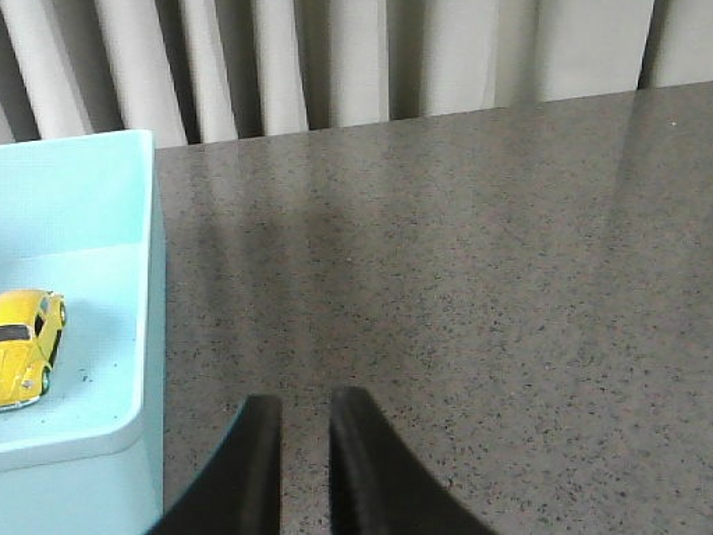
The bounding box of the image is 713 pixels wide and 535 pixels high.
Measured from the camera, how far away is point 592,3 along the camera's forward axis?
2.376ft

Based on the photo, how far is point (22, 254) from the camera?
0.567 m

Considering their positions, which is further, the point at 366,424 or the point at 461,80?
the point at 461,80

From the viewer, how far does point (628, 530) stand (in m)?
0.352

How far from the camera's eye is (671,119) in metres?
0.744

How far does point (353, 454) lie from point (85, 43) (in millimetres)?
707

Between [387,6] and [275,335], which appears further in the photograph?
[387,6]

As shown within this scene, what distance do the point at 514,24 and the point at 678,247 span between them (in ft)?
1.024

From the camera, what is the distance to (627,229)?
0.575 meters

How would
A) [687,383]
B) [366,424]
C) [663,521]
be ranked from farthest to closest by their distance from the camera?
1. [687,383]
2. [663,521]
3. [366,424]

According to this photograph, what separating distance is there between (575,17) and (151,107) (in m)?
0.458

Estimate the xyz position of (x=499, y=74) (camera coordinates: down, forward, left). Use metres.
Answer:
(-0.213, 0.765, -0.157)

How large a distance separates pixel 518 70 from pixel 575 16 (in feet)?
0.254

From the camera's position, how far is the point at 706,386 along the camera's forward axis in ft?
1.412

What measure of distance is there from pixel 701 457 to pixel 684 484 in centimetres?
2.3

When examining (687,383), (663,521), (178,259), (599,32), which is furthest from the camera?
(599,32)

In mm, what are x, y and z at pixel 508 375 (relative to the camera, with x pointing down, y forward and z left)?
(68, 440, -96)

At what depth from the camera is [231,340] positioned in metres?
0.475

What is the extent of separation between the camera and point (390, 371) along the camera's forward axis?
445 mm

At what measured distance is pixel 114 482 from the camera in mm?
297

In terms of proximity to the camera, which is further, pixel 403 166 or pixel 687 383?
pixel 403 166

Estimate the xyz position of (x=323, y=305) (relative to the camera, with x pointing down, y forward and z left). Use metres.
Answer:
(0.028, 0.504, 0.024)

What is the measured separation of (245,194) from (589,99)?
414 millimetres
